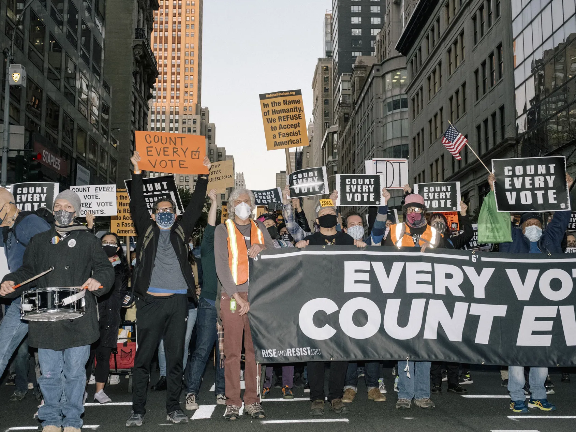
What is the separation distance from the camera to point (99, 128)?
52.0 meters

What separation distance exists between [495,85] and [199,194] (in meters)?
33.9

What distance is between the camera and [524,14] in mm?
33305

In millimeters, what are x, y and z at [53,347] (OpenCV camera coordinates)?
(-2018, 1131, 5513)

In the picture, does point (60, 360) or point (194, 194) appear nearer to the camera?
point (60, 360)

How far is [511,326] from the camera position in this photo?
7078mm

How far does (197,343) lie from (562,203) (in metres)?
5.30

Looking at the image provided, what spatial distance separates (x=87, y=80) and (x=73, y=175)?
10.3m

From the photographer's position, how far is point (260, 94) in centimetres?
1375

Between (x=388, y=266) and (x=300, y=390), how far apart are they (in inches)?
106

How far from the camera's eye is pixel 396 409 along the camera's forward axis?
7.07 meters

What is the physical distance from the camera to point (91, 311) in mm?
5769

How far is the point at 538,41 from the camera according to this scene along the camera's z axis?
1234 inches

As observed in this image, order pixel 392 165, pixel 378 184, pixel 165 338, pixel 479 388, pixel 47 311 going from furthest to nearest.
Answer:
1. pixel 392 165
2. pixel 378 184
3. pixel 479 388
4. pixel 165 338
5. pixel 47 311

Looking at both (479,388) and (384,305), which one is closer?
(384,305)

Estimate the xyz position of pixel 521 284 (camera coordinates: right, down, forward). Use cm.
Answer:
(260, 77, 719)

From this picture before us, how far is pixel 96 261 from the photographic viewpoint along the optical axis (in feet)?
19.1

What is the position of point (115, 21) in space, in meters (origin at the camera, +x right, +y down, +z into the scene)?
(-17.22, -19.38, 64.55)

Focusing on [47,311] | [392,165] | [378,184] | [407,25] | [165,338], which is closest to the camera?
[47,311]

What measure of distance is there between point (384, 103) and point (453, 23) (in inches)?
1128

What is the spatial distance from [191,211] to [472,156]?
37.7 meters

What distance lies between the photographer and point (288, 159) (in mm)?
13081

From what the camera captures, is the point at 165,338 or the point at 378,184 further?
the point at 378,184
